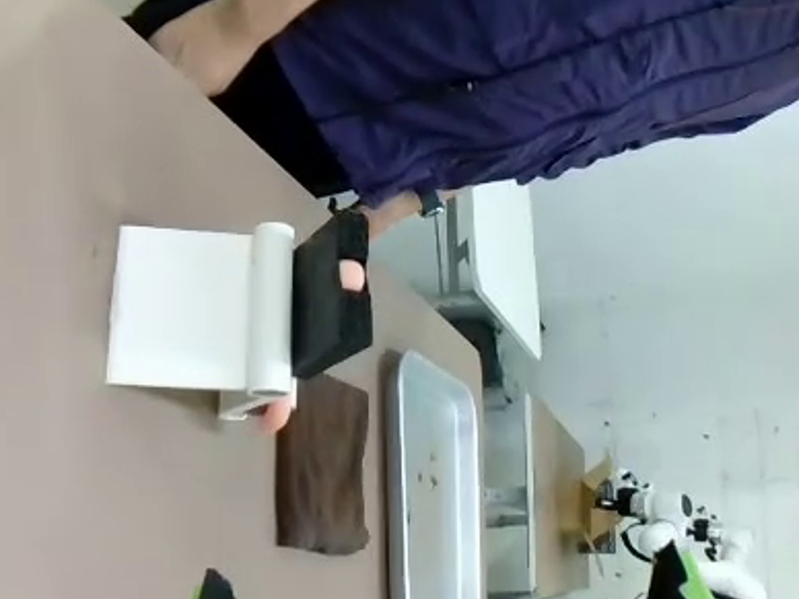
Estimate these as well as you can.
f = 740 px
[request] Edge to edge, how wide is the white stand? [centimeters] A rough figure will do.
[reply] 11
